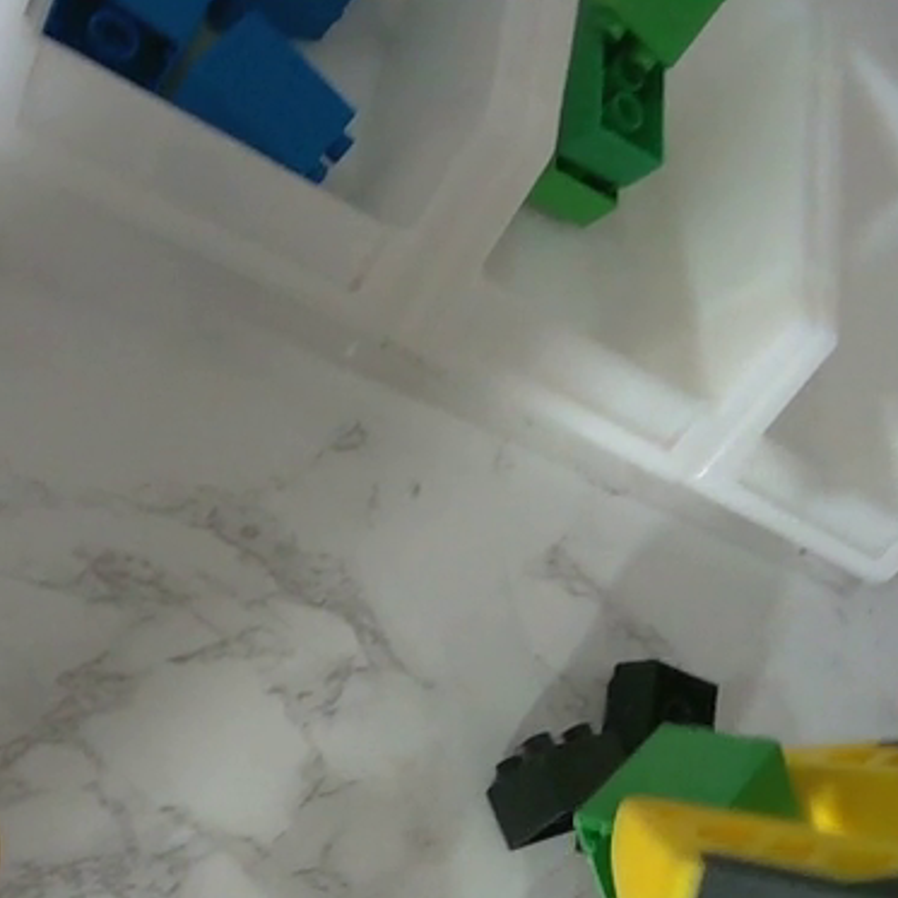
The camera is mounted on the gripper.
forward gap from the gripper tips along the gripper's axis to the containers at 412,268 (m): 0.19
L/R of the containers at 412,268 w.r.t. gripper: left
